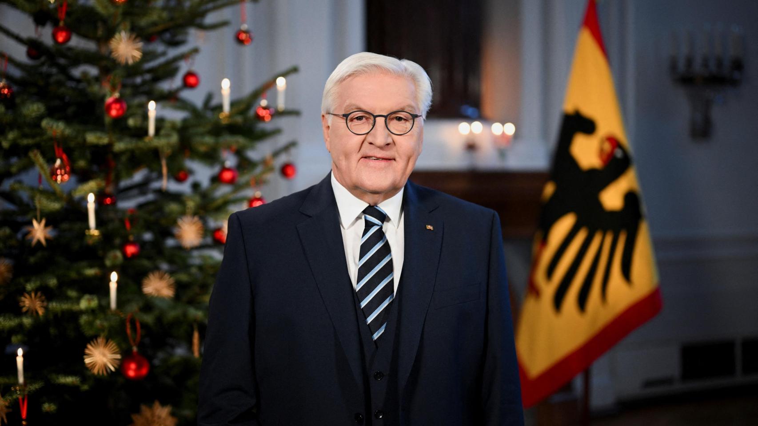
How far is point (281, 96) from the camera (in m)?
2.435
